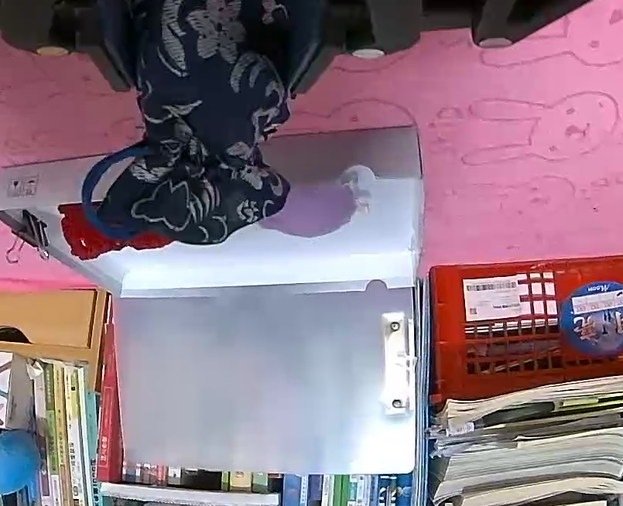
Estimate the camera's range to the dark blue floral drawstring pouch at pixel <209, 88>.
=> 134 mm
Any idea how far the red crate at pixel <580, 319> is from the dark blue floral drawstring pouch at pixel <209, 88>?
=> 536 mm
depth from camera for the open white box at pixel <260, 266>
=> 546 mm
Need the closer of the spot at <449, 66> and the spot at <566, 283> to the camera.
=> the spot at <449, 66>
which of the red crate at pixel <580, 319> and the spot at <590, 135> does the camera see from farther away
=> the red crate at pixel <580, 319>
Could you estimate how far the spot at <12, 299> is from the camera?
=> 640 mm
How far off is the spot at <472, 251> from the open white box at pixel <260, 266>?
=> 204 mm
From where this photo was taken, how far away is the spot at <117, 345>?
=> 603 mm
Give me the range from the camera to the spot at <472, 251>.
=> 545 mm
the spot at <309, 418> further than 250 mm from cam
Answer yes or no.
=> yes
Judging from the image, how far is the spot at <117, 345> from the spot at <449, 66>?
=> 469 mm
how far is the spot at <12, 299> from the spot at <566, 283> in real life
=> 637 mm
